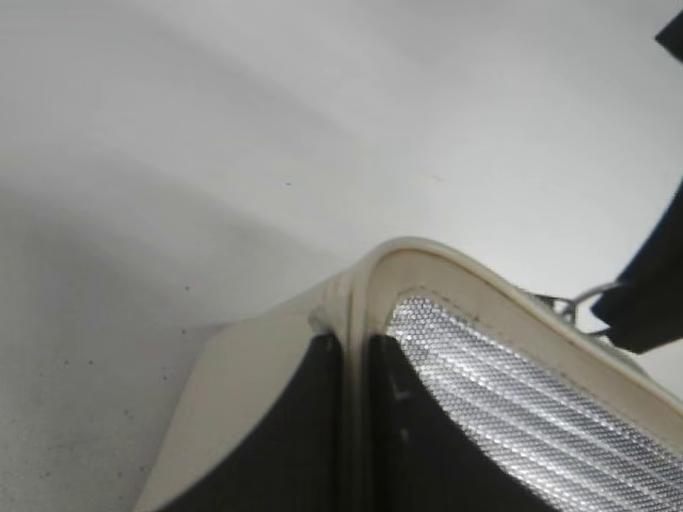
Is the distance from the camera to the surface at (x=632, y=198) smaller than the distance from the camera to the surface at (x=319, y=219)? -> Nope
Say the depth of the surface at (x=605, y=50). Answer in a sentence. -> Measured from the camera, the surface at (x=605, y=50) is 39.6 centimetres away.
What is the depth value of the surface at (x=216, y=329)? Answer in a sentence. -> In this image, the depth of the surface at (x=216, y=329) is roughly 23.8 centimetres.
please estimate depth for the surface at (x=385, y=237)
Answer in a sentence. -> By my estimate, the surface at (x=385, y=237) is 28.3 centimetres from the camera.
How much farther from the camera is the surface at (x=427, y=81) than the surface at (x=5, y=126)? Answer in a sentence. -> The surface at (x=427, y=81) sits deeper in the scene than the surface at (x=5, y=126), by 9.3 centimetres.
